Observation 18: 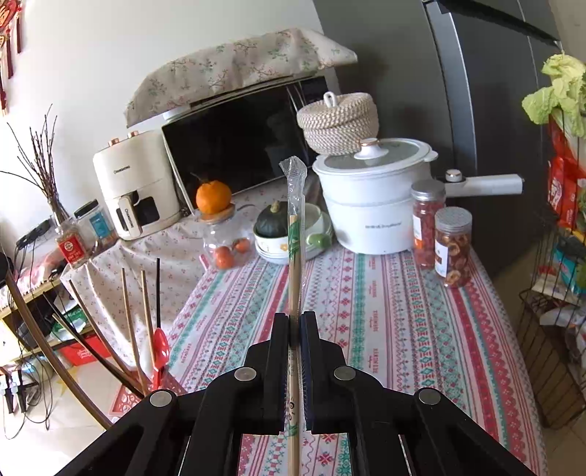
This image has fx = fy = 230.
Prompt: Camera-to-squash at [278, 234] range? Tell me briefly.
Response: Looks like 54.7 centimeters.

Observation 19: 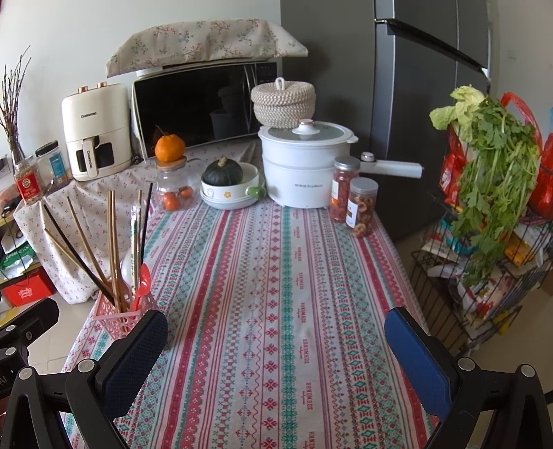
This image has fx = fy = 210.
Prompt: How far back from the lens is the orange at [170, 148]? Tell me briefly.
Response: Roughly 58.9 centimeters from the viewpoint.

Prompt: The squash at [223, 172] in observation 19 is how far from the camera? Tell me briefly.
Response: I'd estimate 61.7 centimeters.

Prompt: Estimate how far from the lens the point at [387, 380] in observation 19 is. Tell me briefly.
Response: 28.2 centimeters from the camera.

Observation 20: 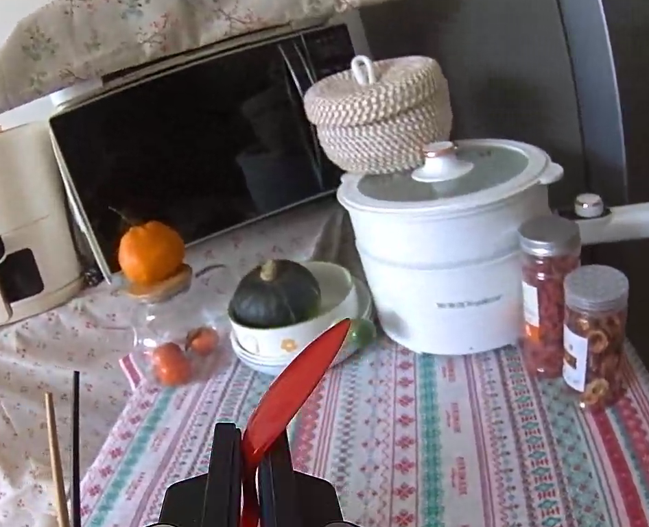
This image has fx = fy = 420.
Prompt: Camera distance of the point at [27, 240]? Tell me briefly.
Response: Maybe 67.3 centimeters.

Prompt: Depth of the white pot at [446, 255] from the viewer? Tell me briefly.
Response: Estimated at 47.2 centimeters.

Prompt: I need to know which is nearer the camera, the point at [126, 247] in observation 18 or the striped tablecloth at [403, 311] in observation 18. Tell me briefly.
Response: The striped tablecloth at [403, 311] in observation 18.

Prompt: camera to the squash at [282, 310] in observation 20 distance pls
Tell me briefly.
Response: Roughly 55.5 centimeters.

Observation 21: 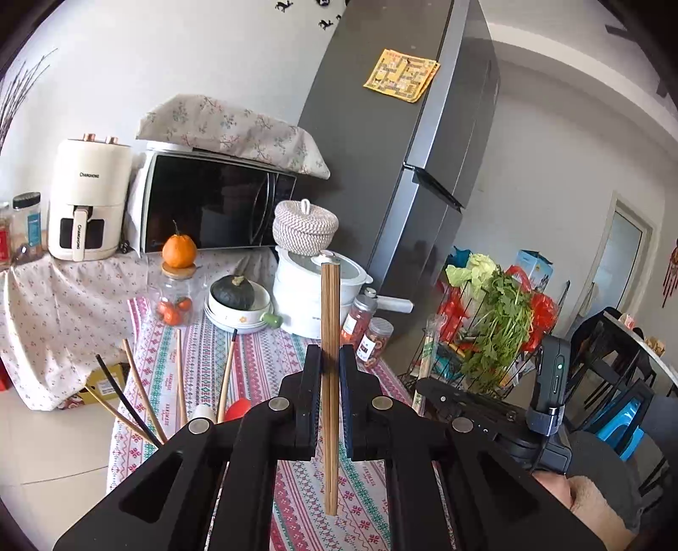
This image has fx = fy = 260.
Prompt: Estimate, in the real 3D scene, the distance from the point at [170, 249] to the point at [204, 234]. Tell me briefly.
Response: Roughly 18.0 centimeters.

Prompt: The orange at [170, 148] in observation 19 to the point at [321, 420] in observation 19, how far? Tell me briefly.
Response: About 64.8 centimeters, straight-line.

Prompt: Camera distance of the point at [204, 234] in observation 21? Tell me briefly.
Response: Somewhere near 64.4 centimeters.

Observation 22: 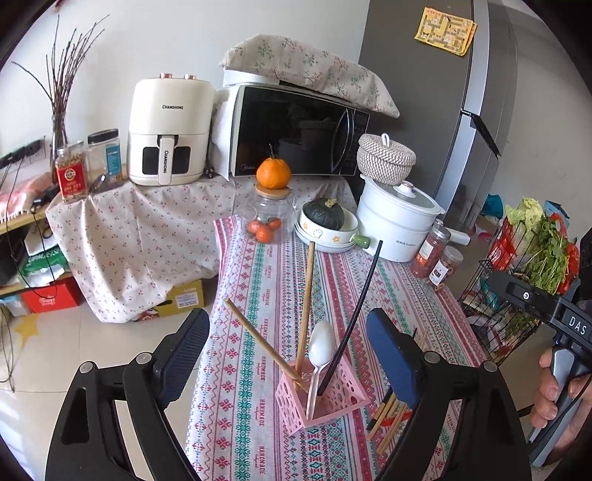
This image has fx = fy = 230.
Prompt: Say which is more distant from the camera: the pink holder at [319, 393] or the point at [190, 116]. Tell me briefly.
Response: It would be the point at [190, 116].

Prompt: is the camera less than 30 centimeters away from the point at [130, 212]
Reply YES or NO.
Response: NO.

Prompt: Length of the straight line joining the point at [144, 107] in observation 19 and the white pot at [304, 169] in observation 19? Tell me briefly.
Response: They're about 48.7 centimeters apart.

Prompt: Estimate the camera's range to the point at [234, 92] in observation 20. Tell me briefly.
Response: Roughly 68.3 centimeters from the viewpoint.

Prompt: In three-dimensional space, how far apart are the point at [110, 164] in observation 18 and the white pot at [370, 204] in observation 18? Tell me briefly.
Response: Approximately 68.9 centimeters.

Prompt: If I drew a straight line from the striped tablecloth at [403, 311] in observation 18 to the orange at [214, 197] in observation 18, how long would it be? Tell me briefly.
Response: 44.1 centimeters

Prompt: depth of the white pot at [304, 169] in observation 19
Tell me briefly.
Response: Roughly 56.3 centimeters.

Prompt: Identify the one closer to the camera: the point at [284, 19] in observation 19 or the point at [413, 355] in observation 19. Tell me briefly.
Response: I'd say the point at [413, 355] in observation 19.

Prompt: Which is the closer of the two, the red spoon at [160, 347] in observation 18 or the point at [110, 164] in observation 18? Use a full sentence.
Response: The red spoon at [160, 347] in observation 18 is nearer the lens.

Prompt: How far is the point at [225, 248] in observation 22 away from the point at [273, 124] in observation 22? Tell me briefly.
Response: Around 37.5 centimeters, point to point.

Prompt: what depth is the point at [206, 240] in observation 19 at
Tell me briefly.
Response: 55.5 centimeters from the camera.

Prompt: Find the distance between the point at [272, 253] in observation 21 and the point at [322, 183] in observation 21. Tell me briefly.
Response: Roughly 33.1 centimeters.

